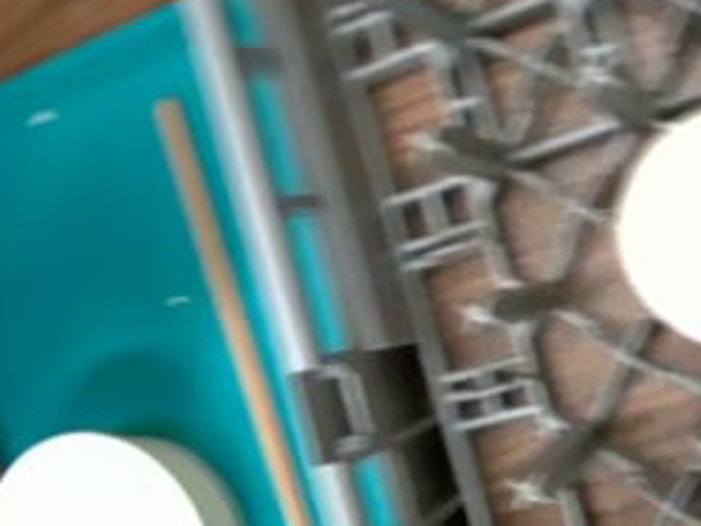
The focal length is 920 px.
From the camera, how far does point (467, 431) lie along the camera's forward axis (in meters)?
0.351

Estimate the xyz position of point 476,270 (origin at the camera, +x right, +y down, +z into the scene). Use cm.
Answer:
(4.9, 0.3, 35.2)

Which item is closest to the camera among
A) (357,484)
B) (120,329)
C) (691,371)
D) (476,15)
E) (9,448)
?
(357,484)

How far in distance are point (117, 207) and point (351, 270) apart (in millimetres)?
163

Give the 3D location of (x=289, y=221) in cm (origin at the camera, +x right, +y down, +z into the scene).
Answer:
(-1.9, -1.3, 29.0)

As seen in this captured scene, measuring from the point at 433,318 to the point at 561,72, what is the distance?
0.104 meters

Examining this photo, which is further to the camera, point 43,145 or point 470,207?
point 43,145

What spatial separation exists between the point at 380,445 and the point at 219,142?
0.172 meters

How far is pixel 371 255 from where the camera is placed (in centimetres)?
33.6

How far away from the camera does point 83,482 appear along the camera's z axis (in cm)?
39.1

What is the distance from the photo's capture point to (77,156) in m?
0.445

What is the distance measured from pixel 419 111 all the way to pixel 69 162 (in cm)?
18.4

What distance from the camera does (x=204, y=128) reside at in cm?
41.3

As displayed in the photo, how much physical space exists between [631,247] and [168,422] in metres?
0.269

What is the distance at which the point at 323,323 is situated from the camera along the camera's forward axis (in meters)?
0.326

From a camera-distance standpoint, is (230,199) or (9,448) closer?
(230,199)

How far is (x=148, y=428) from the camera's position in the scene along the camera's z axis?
1.406 feet

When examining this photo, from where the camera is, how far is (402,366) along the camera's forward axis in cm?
33.7

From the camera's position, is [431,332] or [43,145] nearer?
[431,332]

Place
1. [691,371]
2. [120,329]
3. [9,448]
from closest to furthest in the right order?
[691,371] → [120,329] → [9,448]

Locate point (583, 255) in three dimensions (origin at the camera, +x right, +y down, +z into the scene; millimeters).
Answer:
(86, -2, 336)

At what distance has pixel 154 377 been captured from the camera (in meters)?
0.426

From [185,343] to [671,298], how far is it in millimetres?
258
